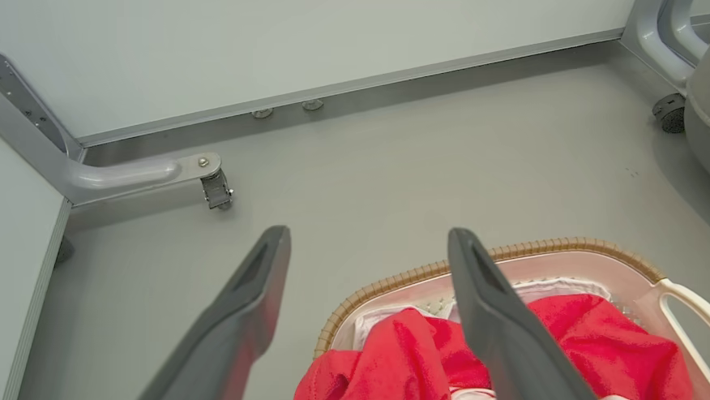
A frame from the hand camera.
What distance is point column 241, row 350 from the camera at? 7.5 cm
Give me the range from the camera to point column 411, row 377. 25.7 cm
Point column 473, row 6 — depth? 59.3 cm
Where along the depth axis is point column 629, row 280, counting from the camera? 32.9 cm
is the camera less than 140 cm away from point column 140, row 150 yes
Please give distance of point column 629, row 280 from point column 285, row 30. 50.5 cm
